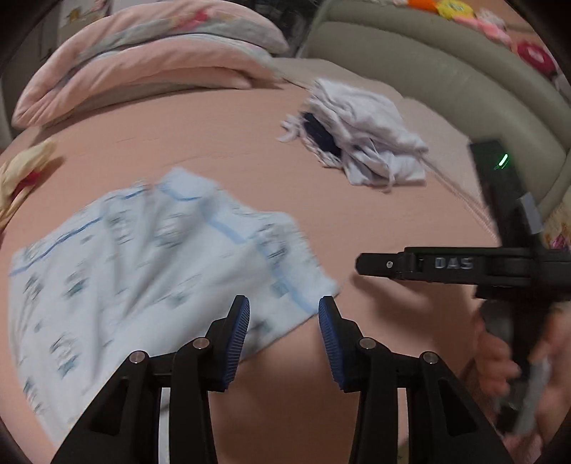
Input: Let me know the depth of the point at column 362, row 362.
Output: 7 centimetres
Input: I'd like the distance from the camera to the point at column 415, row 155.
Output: 30 centimetres
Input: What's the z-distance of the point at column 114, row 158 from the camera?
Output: 28 centimetres
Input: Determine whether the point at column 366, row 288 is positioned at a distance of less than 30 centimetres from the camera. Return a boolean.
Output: true
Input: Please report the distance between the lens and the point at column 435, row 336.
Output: 18 centimetres
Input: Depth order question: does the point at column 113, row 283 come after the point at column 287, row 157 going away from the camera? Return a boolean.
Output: false
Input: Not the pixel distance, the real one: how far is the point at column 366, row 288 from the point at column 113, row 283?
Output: 25 centimetres
